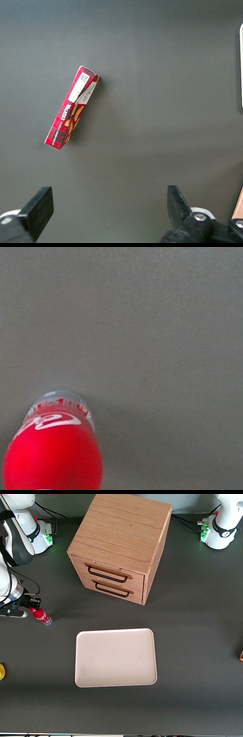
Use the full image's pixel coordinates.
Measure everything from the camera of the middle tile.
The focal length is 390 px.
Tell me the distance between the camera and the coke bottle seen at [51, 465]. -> Approximately 16 cm.
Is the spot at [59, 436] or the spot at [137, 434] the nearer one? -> The spot at [59, 436].
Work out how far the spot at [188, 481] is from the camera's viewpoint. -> Approximately 32 cm.
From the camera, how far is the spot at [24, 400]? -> Approximately 29 cm.
